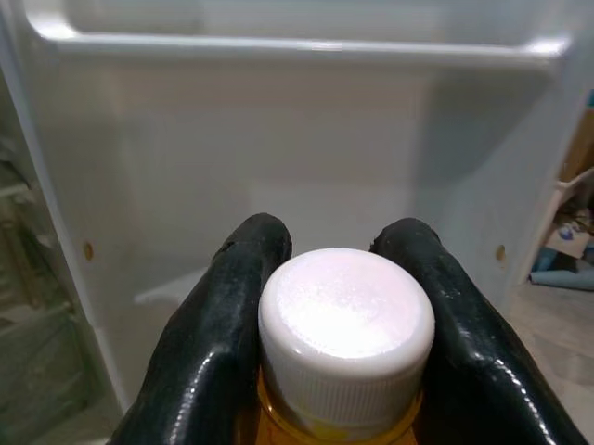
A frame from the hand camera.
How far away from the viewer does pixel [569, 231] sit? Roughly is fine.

128 centimeters

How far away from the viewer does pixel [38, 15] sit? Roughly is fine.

21 centimeters

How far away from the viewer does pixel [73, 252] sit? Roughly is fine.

30 centimeters

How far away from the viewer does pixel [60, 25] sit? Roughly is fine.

23 centimeters

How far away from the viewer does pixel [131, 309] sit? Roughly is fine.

35 centimeters

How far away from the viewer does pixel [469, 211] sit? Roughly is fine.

33 centimeters

